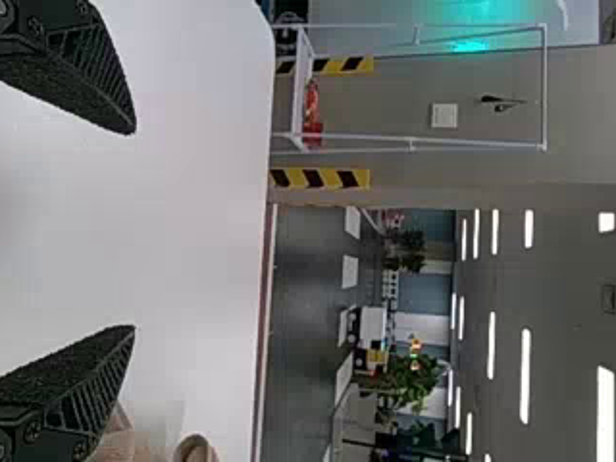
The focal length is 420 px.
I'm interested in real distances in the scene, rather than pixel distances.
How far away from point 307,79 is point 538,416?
208.78 inches

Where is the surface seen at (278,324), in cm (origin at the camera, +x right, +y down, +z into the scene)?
(-25.1, 78.2, 349.1)

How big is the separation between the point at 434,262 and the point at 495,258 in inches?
244.40

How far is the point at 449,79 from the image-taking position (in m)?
2.16

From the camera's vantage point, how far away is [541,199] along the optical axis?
2.33 m

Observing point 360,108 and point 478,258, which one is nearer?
point 360,108

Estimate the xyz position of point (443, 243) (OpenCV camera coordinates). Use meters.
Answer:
(4.677, 0.431, 14.511)

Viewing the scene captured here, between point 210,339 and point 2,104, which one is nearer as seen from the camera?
point 2,104

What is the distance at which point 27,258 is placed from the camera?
0.792ft

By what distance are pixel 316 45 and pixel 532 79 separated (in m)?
1.14

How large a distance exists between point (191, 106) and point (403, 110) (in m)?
1.96

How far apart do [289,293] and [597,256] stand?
2.86 meters

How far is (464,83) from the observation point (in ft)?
7.02

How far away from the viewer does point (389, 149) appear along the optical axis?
6.669 feet

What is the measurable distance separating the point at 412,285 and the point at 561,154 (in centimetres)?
1309.9

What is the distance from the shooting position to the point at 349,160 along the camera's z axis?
2246 mm

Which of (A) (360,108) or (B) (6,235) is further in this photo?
(A) (360,108)

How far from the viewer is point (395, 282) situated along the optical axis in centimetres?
1456.8

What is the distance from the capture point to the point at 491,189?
2152mm

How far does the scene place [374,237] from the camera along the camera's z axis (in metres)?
11.05

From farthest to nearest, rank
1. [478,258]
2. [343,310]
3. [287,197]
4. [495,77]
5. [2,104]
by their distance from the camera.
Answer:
[478,258] → [343,310] → [287,197] → [495,77] → [2,104]

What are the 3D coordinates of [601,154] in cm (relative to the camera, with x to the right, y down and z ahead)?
(136.2, -35.3, 195.3)

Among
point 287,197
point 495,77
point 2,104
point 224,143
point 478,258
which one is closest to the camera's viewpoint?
point 2,104
